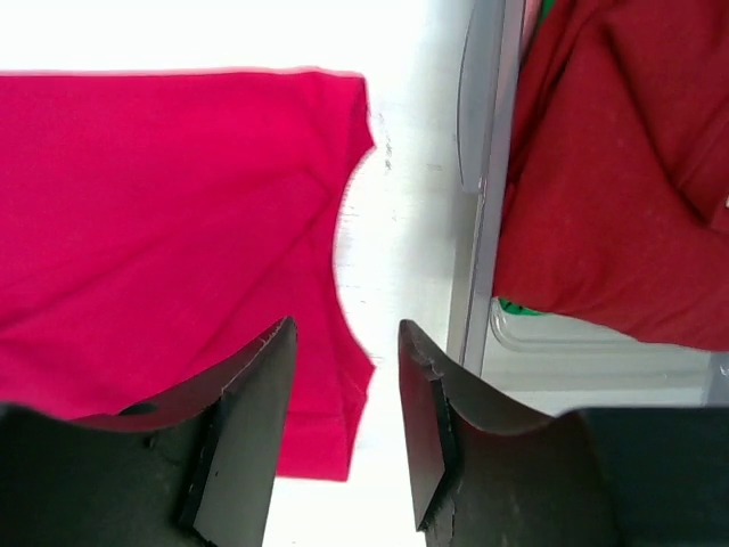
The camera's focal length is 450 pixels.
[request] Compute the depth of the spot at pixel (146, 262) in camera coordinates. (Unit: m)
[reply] 0.260 m
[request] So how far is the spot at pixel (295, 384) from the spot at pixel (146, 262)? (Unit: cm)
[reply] 11.6 cm
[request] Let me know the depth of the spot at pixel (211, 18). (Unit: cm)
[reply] 24.6 cm
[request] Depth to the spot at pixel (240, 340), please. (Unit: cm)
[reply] 27.7 cm
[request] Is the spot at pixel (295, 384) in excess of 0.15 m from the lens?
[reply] yes
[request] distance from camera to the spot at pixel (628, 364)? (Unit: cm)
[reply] 33.8 cm
